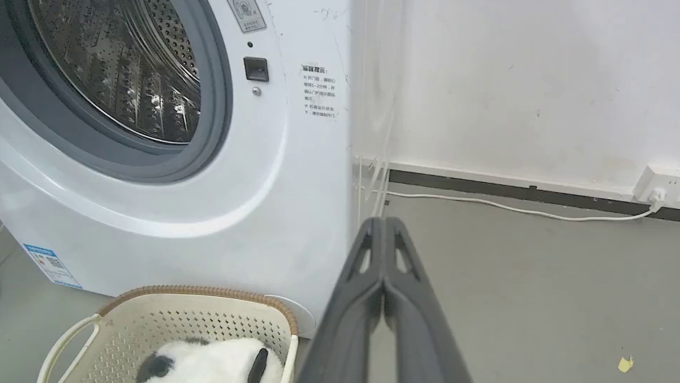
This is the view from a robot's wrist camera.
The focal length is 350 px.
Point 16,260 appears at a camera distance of 32.6 in.
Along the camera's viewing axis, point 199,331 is 22.6 in out.
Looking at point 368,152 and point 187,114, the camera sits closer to point 368,152.
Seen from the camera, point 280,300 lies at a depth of 21.3 in.
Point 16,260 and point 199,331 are 22.5 in apart.
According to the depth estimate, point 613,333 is 24.3 in from the camera.
